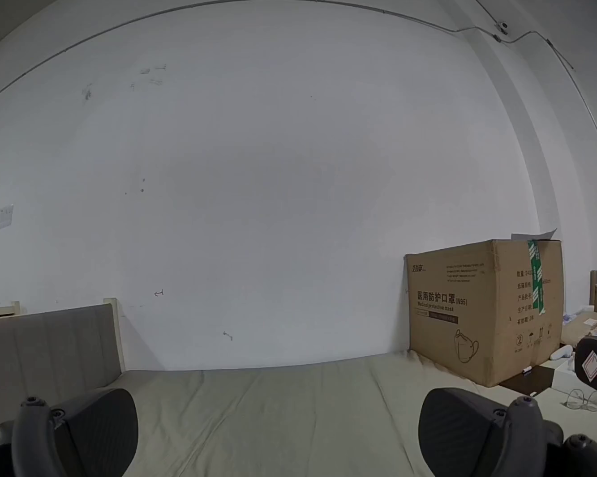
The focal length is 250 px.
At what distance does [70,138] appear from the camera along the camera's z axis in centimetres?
115.3

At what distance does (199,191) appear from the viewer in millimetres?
1205

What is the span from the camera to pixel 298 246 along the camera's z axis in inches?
48.16

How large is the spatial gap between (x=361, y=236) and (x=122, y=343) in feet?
4.451

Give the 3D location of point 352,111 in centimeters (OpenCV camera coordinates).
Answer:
(32.7, -76.3, 140.3)

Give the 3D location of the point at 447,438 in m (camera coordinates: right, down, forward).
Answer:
(0.051, 0.063, 0.057)

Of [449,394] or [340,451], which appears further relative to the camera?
[340,451]

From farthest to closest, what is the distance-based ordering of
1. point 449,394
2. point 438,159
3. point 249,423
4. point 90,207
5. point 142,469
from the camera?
point 438,159 → point 90,207 → point 249,423 → point 142,469 → point 449,394

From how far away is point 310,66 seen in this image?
4.702 ft

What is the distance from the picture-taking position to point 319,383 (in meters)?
0.861

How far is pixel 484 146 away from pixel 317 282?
1651 mm

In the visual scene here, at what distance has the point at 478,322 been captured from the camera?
2.389 ft

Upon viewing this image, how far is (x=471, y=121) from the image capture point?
156.5cm

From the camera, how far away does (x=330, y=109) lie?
1.385 metres

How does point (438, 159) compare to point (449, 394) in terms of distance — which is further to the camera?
point (438, 159)

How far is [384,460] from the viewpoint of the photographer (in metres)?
0.383

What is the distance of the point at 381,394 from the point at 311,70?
1751 mm

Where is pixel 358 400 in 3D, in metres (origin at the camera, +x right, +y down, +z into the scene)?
(0.204, 0.510, 0.692)

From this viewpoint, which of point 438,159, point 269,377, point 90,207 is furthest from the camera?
point 438,159

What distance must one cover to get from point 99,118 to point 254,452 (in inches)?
75.37

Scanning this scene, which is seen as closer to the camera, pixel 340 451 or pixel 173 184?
pixel 340 451

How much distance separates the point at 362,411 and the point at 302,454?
0.253m

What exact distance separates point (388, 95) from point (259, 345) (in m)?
1.694
